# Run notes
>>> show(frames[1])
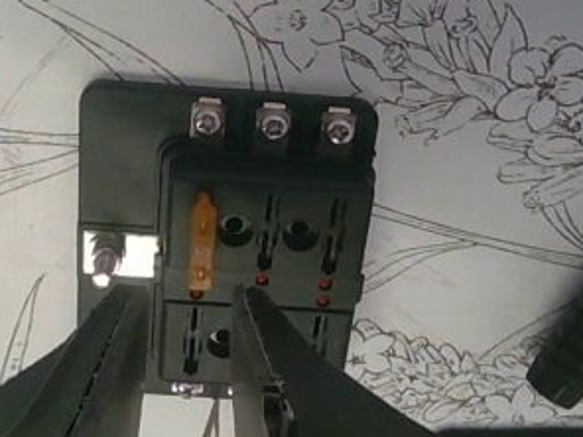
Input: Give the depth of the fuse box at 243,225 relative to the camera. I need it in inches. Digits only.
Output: 7.1
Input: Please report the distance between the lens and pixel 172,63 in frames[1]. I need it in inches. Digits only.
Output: 7.1
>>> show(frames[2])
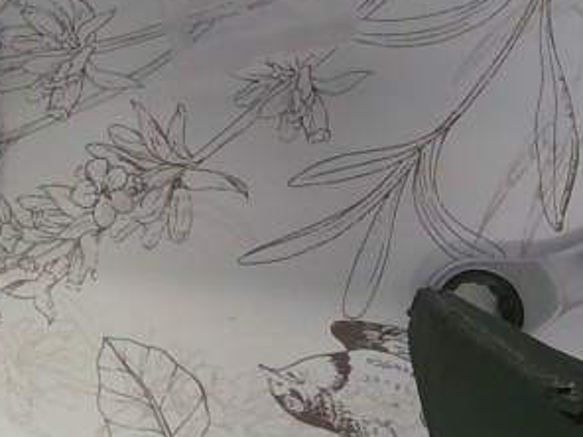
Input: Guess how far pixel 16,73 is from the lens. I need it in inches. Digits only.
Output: 9.8
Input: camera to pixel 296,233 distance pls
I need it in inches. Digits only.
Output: 9.8
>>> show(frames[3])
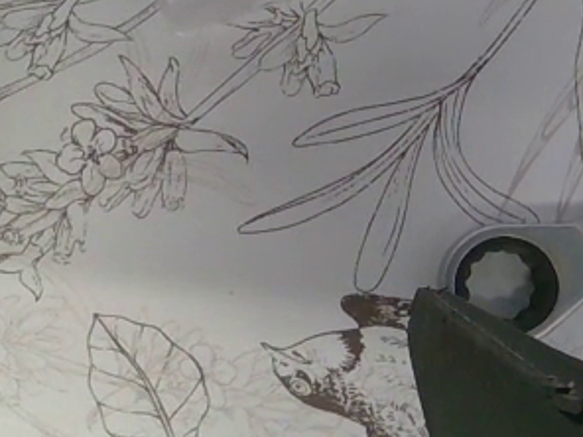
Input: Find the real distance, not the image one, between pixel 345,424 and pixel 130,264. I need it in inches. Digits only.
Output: 3.0
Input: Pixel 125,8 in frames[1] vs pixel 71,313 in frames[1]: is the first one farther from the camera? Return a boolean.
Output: false
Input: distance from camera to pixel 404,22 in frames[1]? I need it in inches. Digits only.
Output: 7.2
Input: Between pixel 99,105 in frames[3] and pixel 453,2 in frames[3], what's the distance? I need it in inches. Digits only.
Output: 4.2
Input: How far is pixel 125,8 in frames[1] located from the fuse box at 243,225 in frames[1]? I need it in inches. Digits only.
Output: 2.2
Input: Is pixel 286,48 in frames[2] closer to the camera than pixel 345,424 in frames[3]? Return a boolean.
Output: false
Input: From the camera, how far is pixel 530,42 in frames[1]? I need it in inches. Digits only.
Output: 7.4
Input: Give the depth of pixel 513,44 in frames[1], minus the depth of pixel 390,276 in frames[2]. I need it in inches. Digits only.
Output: -2.4
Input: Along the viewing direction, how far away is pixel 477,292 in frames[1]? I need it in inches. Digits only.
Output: 8.4
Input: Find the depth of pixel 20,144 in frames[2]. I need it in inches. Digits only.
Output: 9.7
